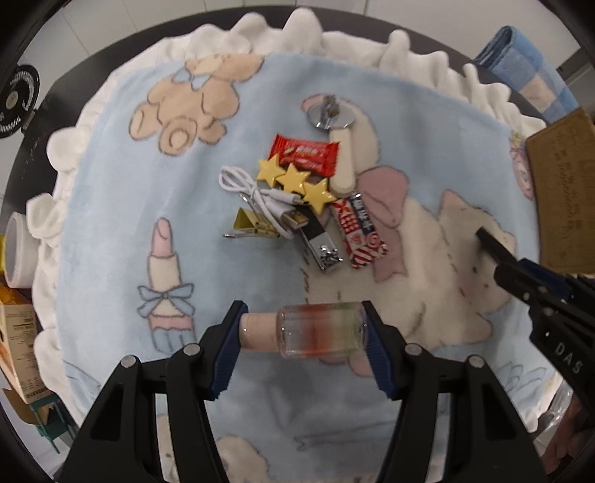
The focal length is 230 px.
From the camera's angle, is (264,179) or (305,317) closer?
(305,317)

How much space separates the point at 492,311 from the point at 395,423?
0.14 metres

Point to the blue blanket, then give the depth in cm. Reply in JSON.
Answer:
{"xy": [112, 208], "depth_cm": 13.9}

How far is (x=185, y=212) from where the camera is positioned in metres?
0.14

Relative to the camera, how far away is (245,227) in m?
0.12

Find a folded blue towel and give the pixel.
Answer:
(528, 78)

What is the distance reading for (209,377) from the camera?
0.06 m

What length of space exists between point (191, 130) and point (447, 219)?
0.22 meters

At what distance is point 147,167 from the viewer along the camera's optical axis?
14.6 cm

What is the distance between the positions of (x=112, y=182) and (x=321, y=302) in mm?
200

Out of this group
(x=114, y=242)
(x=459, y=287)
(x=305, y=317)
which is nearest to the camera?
(x=305, y=317)

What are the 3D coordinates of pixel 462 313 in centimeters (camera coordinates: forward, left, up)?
(15.4, -13.7, -5.8)

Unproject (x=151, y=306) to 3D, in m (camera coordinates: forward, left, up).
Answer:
(0.134, 0.110, -0.044)

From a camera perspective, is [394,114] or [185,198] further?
[394,114]

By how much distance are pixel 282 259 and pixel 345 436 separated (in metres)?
0.15

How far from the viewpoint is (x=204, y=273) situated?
0.14m

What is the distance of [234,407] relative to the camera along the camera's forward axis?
5.22 inches

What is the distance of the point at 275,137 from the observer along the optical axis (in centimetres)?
15.6

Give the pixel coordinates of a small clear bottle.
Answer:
[320,330]

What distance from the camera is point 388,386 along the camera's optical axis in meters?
0.06
